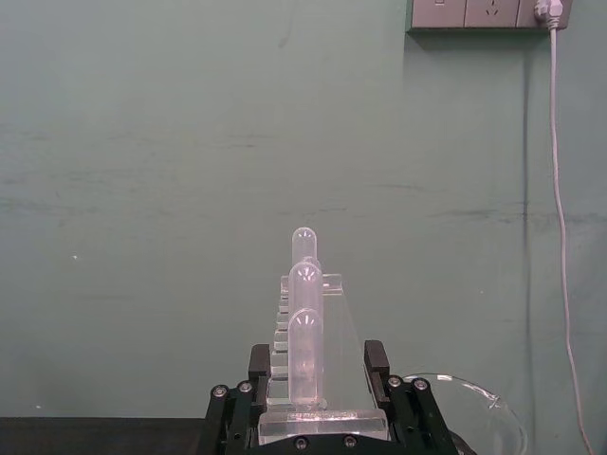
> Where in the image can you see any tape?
This photo doesn't show any tape.
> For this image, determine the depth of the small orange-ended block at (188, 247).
No small orange-ended block in view, so I can't say.
